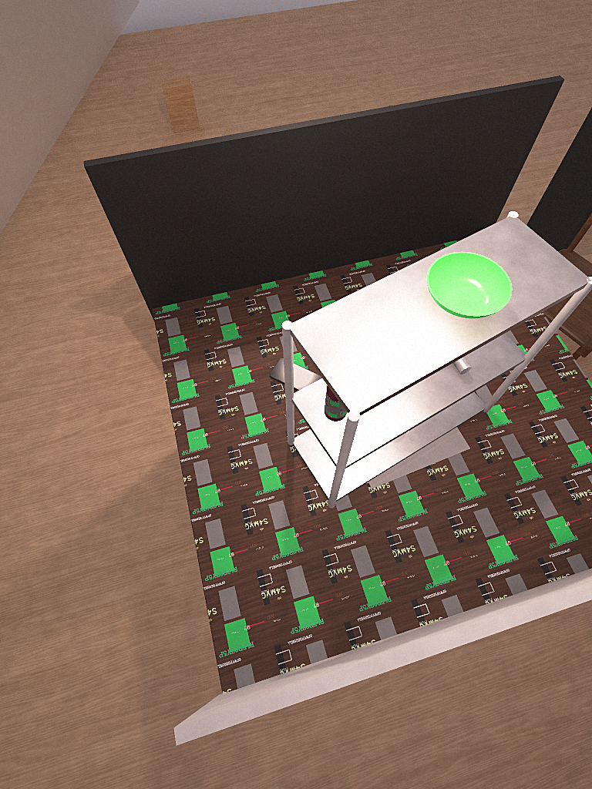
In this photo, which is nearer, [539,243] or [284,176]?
[539,243]

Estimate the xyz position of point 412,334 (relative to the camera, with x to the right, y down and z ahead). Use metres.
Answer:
(0.190, -0.098, 0.750)

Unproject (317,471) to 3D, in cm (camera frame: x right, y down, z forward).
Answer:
(5.4, 19.7, 116.0)

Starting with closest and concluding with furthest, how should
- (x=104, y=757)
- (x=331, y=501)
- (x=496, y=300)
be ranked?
(x=496, y=300) → (x=331, y=501) → (x=104, y=757)

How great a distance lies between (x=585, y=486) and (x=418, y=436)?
0.43m

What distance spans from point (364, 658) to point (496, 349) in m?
0.70

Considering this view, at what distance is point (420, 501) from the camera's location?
3.737 feet

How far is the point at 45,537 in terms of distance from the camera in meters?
2.02

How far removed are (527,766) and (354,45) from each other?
496.4 cm

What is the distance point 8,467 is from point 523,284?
2.30 metres

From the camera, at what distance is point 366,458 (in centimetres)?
117.6

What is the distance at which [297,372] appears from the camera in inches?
51.38

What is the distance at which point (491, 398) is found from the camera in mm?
1200

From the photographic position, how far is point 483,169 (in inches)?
52.12

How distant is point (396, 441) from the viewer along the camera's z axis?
1.20m

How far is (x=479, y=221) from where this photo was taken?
1511mm

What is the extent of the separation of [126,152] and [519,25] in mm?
3699

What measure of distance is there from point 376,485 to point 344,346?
21.04 inches

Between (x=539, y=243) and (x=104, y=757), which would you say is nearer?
(x=539, y=243)

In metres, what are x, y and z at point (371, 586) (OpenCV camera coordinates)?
(0.172, 0.440, 1.047)

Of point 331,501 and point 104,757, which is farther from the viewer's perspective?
point 104,757

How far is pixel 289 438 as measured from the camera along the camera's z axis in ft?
3.83

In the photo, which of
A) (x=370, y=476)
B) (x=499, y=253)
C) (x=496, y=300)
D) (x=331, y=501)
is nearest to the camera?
(x=496, y=300)
